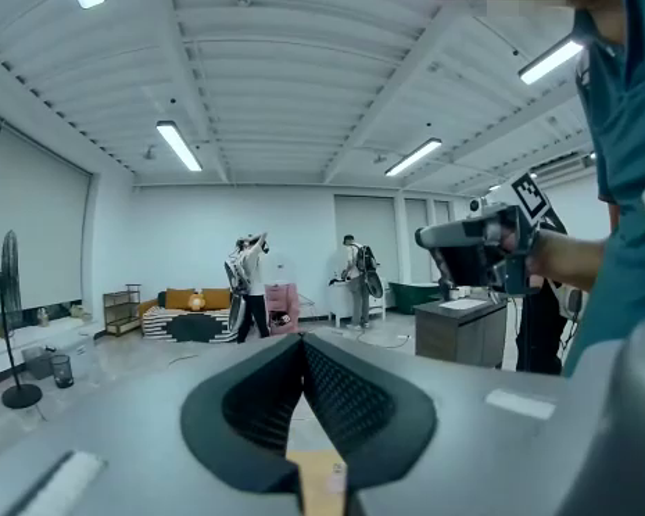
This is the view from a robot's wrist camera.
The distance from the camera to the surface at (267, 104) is 73.6 in.
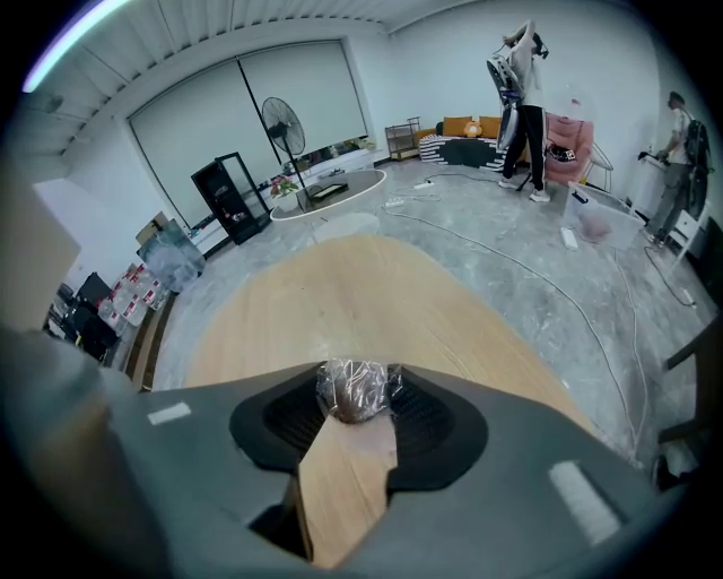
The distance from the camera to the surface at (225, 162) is 57.1 in.
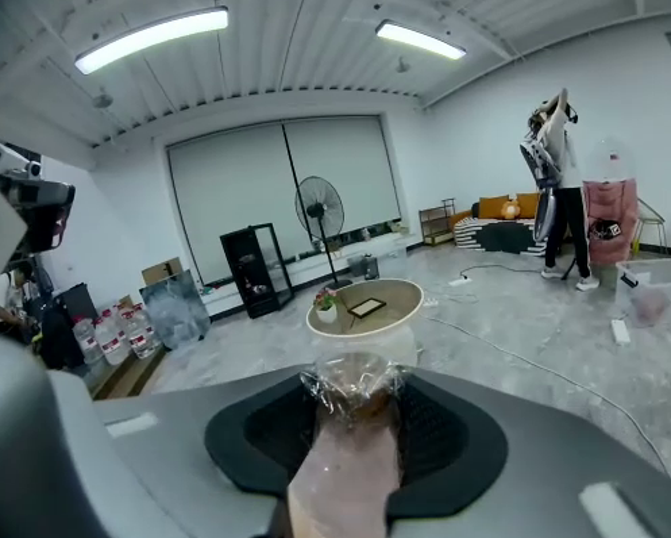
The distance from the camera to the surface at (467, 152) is 111.4 in.
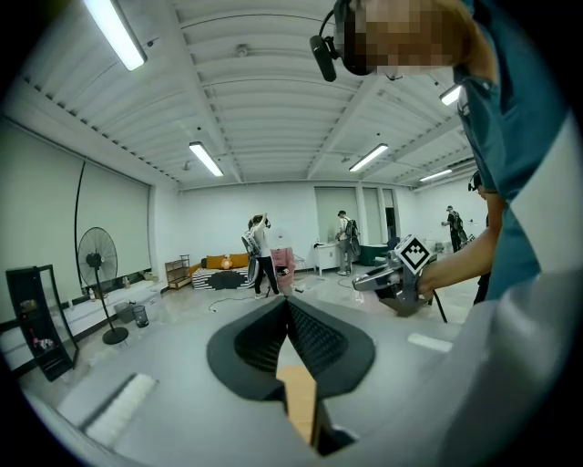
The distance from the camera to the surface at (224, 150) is 81.3 in.
